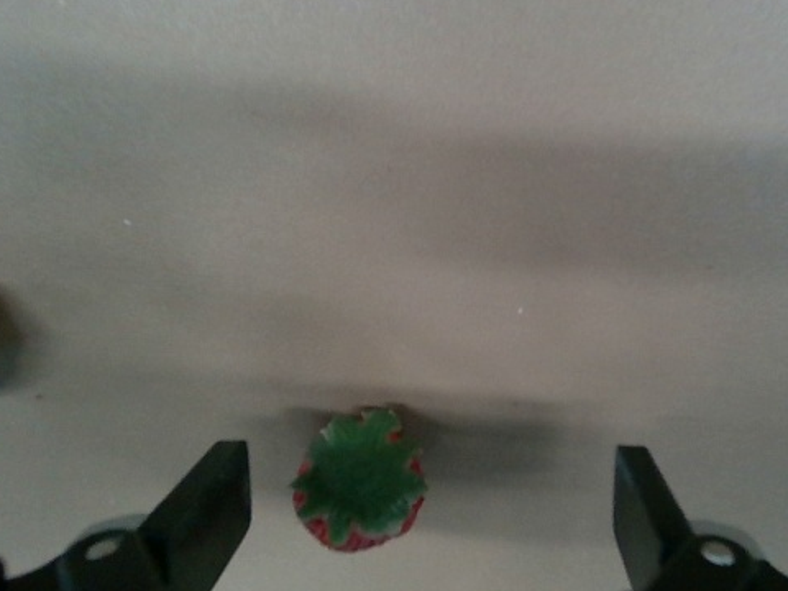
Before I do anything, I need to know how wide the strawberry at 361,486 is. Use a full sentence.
Measured across, the strawberry at 361,486 comes to 3.1 cm.

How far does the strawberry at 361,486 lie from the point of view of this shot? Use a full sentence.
The distance between the lens and the strawberry at 361,486 is 15.1 cm.

